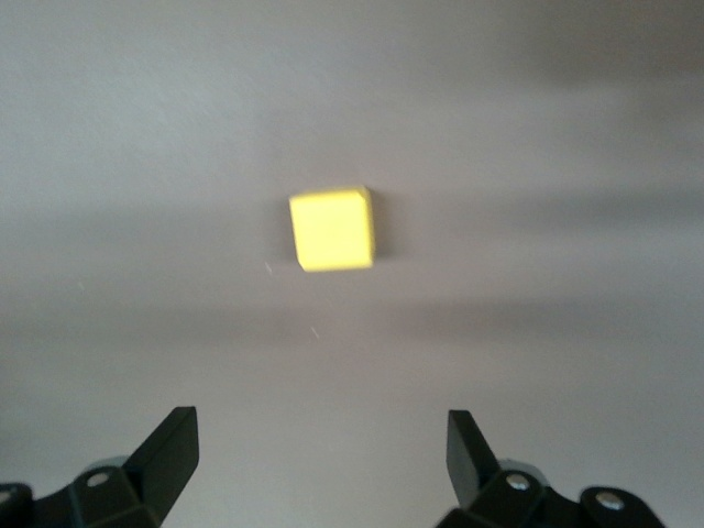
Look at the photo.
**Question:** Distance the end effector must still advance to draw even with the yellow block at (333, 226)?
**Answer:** Something like 13.1 centimetres.

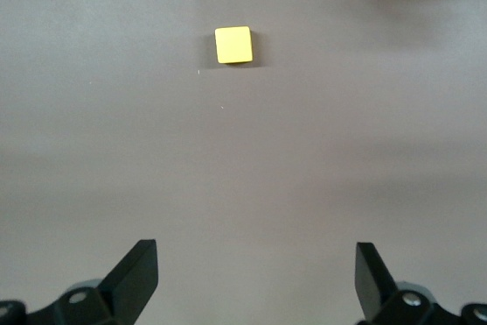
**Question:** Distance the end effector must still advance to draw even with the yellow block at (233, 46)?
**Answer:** Something like 34.2 centimetres.

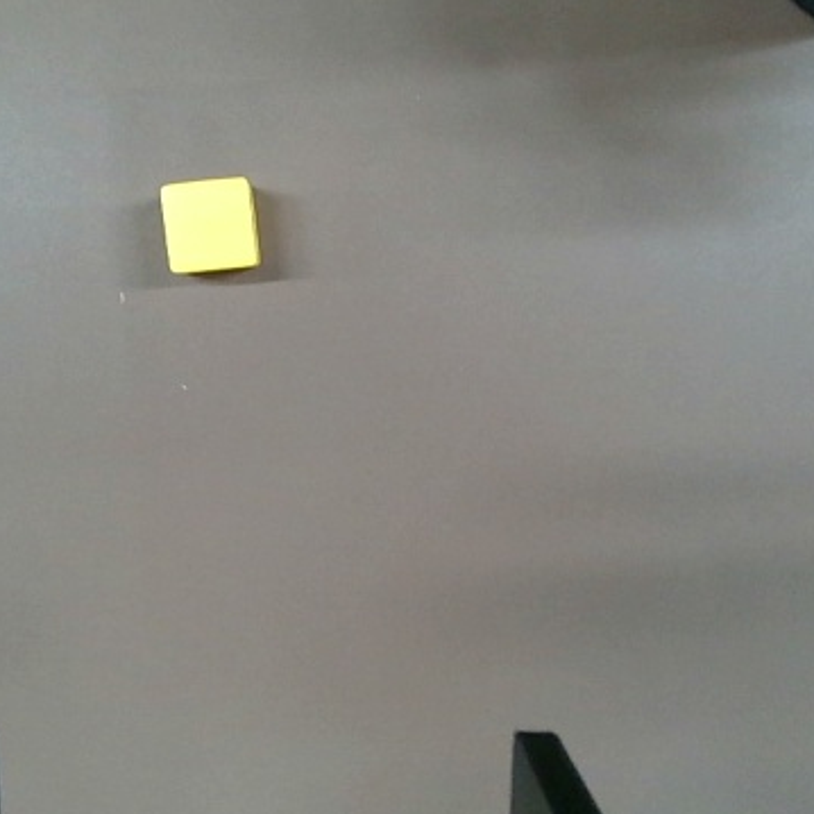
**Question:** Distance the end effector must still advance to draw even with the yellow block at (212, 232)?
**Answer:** Something like 34.5 centimetres.

